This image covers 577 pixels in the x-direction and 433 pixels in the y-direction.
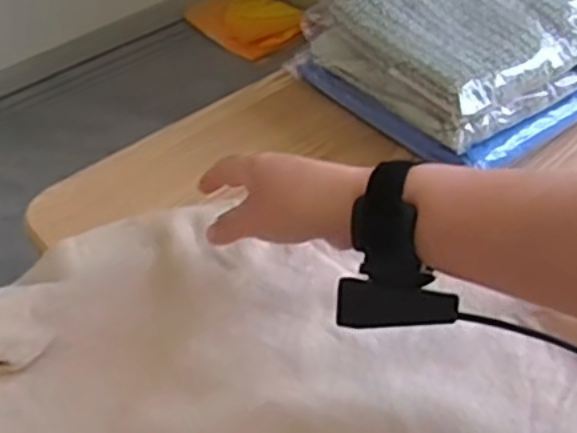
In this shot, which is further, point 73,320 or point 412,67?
point 412,67

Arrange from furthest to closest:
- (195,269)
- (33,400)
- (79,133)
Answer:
(79,133)
(195,269)
(33,400)

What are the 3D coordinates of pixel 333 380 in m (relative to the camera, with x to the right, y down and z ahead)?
(0.030, 0.104, 0.488)

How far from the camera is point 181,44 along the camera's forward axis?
2219 millimetres

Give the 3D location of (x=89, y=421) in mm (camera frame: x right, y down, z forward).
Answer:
(-121, 126, 489)

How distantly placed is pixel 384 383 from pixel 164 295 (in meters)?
0.173

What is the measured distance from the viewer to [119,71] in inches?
83.64

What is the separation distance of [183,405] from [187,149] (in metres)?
0.260

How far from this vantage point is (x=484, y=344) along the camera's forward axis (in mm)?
497

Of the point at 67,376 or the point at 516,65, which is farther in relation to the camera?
the point at 516,65

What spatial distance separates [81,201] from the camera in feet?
2.110

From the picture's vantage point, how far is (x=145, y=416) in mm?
484

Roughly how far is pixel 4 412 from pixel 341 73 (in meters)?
0.383

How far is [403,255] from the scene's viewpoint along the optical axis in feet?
1.325

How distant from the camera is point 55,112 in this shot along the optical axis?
1948mm

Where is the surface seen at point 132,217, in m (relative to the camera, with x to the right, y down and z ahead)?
(-0.122, 0.000, 0.615)

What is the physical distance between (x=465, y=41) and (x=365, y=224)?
0.857ft

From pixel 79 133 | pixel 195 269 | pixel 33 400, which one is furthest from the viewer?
pixel 79 133

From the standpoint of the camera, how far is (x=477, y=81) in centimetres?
55.3

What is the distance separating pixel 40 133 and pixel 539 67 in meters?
1.532

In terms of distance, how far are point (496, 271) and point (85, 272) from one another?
0.313 meters

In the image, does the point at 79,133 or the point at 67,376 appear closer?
the point at 67,376

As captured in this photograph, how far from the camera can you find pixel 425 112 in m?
0.605
